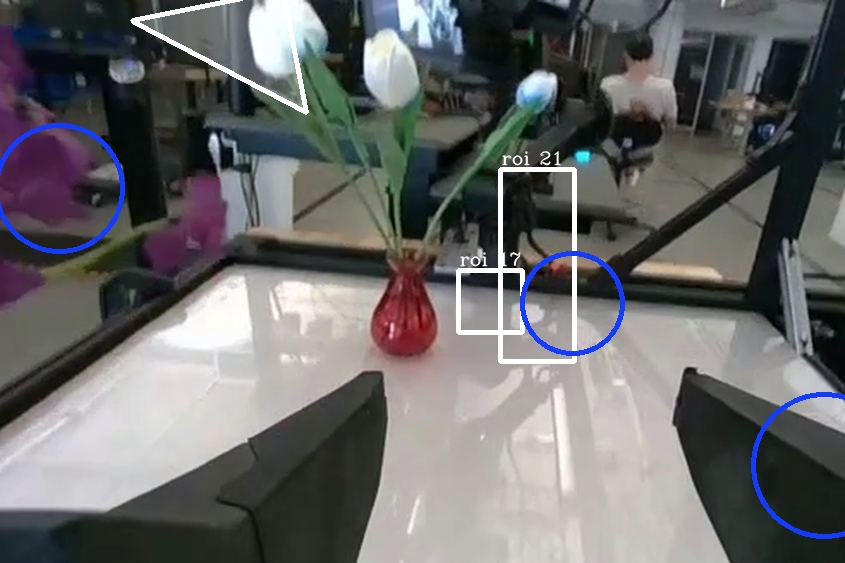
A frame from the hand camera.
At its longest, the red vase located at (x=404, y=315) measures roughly 9.6 centimetres.
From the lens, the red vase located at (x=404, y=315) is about 55.0 centimetres away.
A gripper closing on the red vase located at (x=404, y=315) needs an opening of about 5.5 centimetres.
